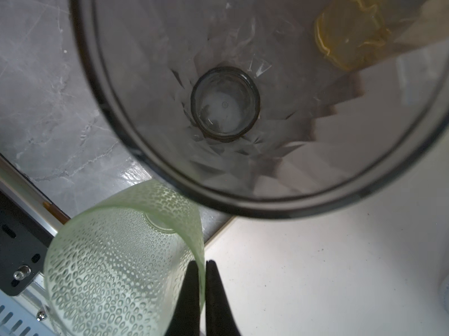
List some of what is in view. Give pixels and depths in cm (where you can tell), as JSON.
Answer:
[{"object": "smoky grey tumbler", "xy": [234, 116], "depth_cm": 17.4}, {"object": "pale green dimpled tumbler", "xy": [117, 261]}]

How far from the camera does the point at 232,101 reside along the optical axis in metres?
0.172

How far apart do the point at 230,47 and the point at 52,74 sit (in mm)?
162

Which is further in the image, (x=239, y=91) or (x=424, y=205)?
(x=424, y=205)

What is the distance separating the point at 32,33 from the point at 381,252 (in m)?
0.380

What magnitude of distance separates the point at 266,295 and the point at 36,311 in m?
0.246

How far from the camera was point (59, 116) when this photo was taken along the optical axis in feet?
0.526

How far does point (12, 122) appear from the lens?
0.157m

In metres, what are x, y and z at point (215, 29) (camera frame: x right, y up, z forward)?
(-0.009, 0.113, 0.162)

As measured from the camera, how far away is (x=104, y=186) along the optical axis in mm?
174

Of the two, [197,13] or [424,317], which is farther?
[424,317]

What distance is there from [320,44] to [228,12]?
0.085m

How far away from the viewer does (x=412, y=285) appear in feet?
0.702

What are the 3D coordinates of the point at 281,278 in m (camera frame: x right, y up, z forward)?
(0.056, -0.105, 0.201)

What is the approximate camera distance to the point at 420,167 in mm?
195

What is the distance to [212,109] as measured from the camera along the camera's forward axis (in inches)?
6.75

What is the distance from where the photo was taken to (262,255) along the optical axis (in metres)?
0.196

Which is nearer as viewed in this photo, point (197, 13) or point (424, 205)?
point (197, 13)
